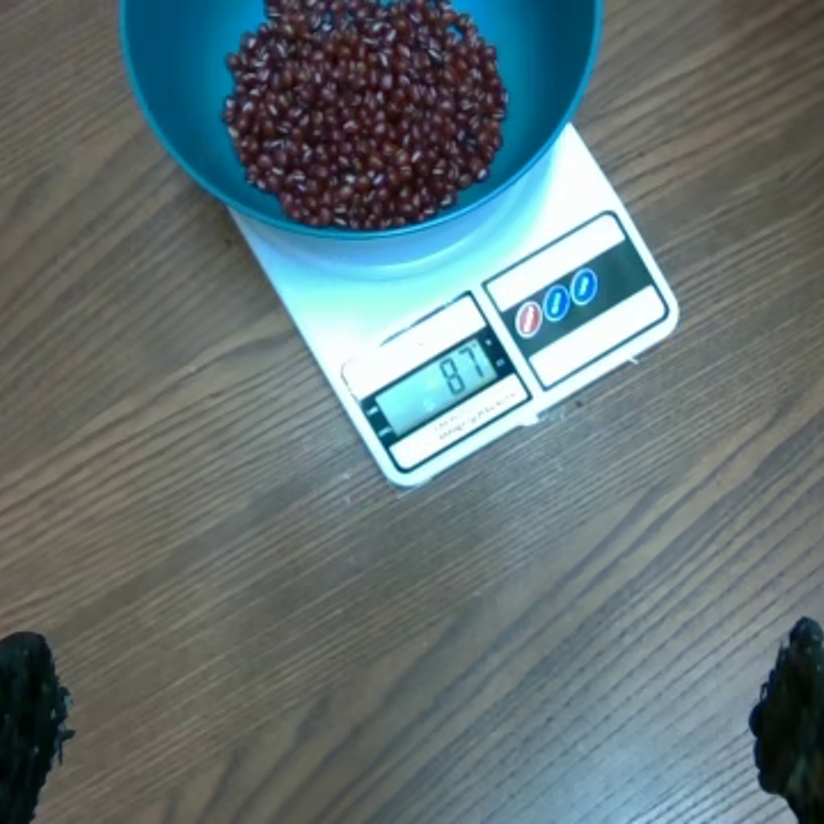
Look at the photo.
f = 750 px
Q: If the end effector should aim straight at the blue bowl at [181, 35], what in-plane move is needed? (Unit: centimeters)
A: 9.5 centimetres left, 7.8 centimetres up
Q: Which way is the white scale at [465, 319] from the gripper, left or right?
A: Right
Q: Do you know how far the fingertips are from the display at [461, 374]? (Unit: centimeters)
A: About 24.3 centimetres
Q: How much reach is still needed along the approach axis to get level with the blue bowl at [181, 35]? (Unit: centimeters)
A: About 25.3 centimetres
Q: Is the white scale at [465, 319] beyond where the jaws end up after a 10 centimetres advance along their pointing direction?
A: Yes
